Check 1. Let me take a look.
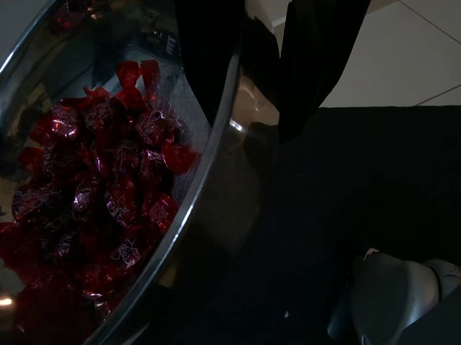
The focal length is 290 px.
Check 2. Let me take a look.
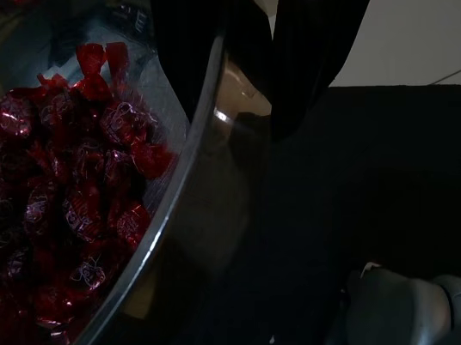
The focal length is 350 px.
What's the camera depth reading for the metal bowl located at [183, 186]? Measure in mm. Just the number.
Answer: 69
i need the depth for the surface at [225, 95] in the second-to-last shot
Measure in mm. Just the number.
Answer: 72
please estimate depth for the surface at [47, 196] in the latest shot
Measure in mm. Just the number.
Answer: 157
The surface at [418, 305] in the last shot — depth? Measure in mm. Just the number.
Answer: 264
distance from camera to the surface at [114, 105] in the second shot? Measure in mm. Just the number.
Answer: 168
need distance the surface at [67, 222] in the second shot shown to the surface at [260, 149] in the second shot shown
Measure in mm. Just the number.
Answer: 112
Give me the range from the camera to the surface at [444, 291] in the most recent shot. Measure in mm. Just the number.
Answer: 271
